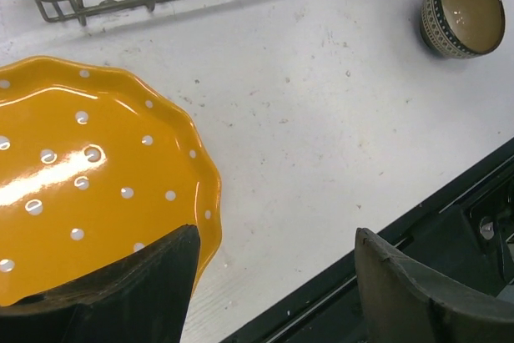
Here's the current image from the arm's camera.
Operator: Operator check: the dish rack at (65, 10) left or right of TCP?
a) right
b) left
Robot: b)
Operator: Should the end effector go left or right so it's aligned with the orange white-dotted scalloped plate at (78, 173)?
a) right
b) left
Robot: b)
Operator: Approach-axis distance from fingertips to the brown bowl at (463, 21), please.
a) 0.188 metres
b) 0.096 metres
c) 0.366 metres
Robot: c)
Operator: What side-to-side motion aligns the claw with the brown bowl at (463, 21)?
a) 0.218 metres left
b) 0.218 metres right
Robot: b)
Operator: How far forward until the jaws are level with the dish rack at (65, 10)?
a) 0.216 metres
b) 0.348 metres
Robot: a)
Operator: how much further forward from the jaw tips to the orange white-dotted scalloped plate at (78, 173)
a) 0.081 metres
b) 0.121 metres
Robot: a)
